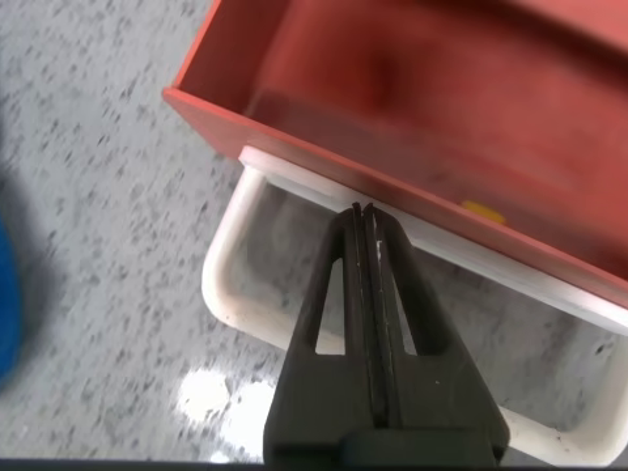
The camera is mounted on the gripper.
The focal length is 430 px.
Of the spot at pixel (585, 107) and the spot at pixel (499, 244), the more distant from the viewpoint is the spot at pixel (585, 107).
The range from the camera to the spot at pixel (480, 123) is 16.6 cm.
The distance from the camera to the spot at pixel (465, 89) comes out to 16.7 cm.
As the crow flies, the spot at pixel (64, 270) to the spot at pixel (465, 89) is 17.9 cm.
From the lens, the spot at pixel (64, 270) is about 17.8 cm away.
